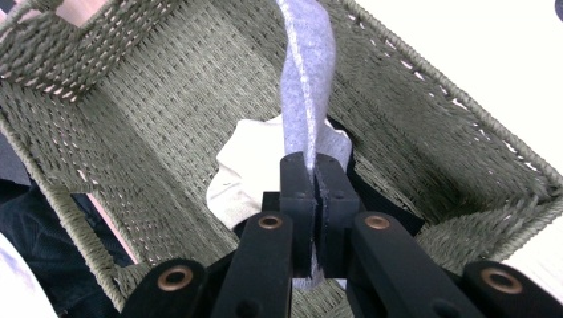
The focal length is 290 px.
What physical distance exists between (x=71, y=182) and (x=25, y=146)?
4.3cm

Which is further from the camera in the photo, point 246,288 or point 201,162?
point 201,162

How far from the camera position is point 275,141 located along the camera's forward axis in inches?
10.53

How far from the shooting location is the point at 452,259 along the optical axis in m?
0.189

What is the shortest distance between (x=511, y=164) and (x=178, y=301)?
20.4cm

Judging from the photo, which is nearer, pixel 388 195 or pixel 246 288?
pixel 246 288

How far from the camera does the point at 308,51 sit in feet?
0.323

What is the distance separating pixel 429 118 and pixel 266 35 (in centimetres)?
20.0

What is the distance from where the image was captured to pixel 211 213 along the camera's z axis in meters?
0.310

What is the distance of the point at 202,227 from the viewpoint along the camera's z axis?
12.19 inches

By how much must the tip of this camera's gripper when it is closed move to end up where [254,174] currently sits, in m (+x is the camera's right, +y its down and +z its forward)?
(-0.034, 0.008, 0.159)

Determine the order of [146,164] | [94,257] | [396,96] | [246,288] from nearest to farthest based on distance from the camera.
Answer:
[246,288] < [94,257] < [396,96] < [146,164]

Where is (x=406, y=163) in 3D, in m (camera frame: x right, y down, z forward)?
(0.123, 0.005, 0.281)

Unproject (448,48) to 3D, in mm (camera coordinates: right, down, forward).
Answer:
(170, -112, 291)

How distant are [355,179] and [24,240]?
40.5 centimetres

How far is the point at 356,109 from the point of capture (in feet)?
0.973

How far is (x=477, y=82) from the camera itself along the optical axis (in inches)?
11.12

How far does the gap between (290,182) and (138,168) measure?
29.5 cm

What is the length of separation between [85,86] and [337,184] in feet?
1.219

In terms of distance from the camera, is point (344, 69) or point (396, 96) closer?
point (396, 96)

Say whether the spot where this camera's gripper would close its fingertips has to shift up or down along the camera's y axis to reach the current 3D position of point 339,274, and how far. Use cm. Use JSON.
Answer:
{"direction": "down", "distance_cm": 2.7}

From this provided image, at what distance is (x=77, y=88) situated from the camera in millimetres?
336

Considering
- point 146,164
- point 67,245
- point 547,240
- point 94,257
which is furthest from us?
point 67,245

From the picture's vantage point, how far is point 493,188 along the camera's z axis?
8.34 inches

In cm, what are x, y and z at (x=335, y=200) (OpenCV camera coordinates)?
(1.5, 1.1, 7.8)

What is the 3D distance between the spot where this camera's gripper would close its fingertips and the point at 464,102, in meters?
0.123

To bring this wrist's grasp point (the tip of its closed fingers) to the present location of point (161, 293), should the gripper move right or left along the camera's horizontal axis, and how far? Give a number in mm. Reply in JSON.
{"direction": "left", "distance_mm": 31}
